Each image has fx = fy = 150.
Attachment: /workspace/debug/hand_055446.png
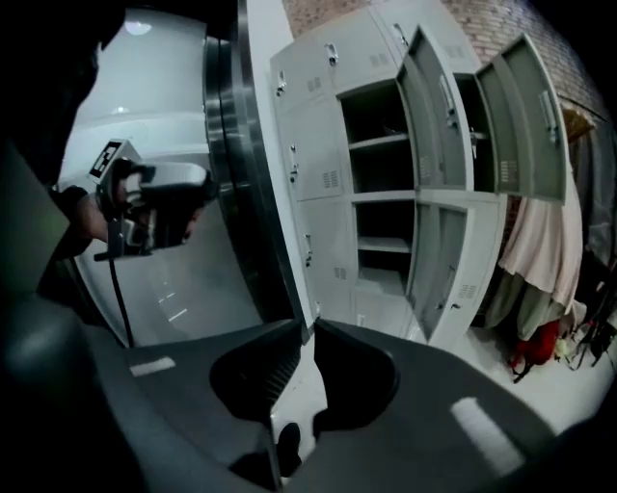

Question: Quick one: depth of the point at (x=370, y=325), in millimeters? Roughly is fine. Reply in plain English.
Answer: The distance between the lens and the point at (x=370, y=325) is 756 millimeters.

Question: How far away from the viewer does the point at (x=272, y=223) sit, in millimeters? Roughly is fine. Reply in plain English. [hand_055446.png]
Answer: The camera is separated from the point at (x=272, y=223) by 683 millimeters.

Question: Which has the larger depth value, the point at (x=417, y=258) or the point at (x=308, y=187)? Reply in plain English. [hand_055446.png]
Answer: Between the point at (x=417, y=258) and the point at (x=308, y=187), the more distant from the lens is the point at (x=308, y=187).

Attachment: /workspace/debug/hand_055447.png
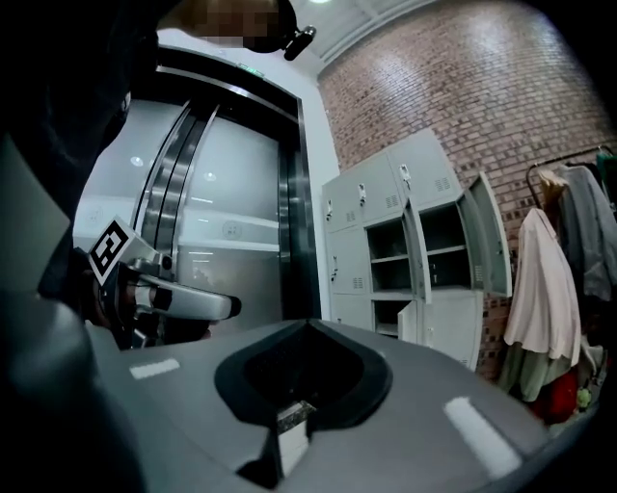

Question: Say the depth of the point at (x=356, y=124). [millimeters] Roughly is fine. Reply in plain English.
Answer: Measured from the camera, the point at (x=356, y=124) is 1532 millimeters away.

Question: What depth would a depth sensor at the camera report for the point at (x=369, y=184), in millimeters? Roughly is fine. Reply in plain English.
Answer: The distance from the camera to the point at (x=369, y=184) is 888 millimeters.

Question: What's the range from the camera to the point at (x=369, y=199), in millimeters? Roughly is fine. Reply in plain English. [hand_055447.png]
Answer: Judging by eye, the point at (x=369, y=199) is 882 millimeters from the camera.

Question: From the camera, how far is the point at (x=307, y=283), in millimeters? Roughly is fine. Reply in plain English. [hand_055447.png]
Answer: The camera is separated from the point at (x=307, y=283) by 1006 millimeters.

